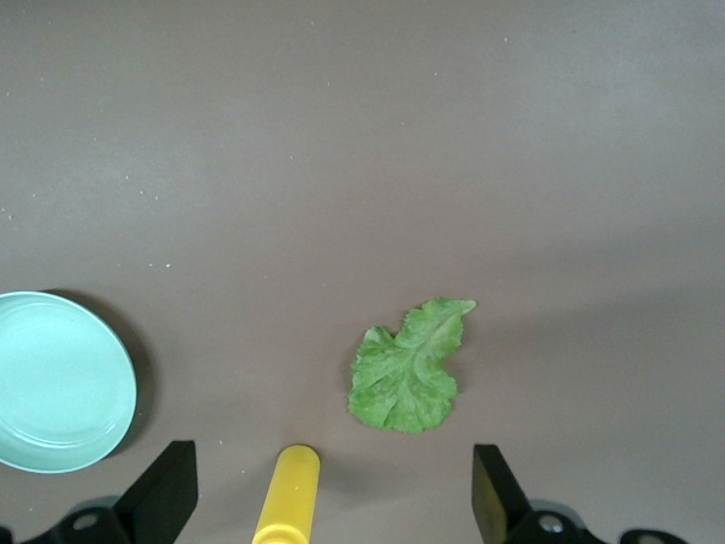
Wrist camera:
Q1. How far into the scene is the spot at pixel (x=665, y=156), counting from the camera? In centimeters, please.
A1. Roughly 46.7 cm.

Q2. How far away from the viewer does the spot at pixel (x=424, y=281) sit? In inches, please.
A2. The spot at pixel (x=424, y=281) sits about 19.3 in away.

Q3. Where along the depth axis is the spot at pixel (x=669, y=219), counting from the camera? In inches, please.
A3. Roughly 18.8 in.

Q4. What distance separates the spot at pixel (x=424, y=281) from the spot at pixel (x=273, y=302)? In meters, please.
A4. approx 0.158 m

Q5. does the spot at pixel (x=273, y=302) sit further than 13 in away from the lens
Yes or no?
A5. Yes.

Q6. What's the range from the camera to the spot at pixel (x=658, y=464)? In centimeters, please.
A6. Roughly 52.0 cm.

